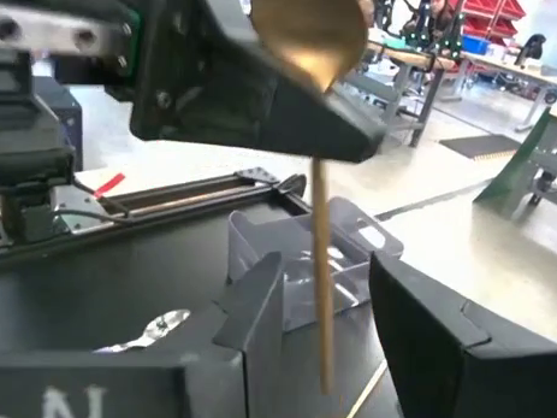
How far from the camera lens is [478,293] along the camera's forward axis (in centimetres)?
189.5

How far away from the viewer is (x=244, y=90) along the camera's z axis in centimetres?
12.6

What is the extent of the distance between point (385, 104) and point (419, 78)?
0.515m

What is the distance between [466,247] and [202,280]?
2.121 m

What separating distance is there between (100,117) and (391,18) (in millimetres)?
2554

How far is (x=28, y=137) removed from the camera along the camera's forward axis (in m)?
0.415

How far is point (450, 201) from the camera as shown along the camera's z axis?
2703mm

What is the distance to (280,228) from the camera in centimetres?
53.5

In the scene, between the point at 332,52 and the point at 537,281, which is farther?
the point at 537,281

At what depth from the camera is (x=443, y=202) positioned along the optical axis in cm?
266.6

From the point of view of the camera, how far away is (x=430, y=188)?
2.808 m

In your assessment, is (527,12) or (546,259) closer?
(546,259)

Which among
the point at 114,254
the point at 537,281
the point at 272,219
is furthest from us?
the point at 537,281

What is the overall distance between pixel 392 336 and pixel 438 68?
139.75 inches

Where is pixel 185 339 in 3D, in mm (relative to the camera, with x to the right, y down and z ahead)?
(-14, 20, 62)

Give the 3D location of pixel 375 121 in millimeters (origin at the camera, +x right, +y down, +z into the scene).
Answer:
(31, -28, 122)

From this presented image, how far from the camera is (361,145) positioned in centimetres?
11.9

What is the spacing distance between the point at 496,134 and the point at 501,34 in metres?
1.282

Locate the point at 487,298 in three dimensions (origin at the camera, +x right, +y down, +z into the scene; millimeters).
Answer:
(1030, 437, 1871)

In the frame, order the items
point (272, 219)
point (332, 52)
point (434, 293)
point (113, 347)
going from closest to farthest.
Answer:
1. point (434, 293)
2. point (332, 52)
3. point (113, 347)
4. point (272, 219)

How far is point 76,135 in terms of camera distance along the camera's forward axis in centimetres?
181.1

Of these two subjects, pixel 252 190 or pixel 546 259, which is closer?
pixel 252 190

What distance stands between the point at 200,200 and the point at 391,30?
3361mm
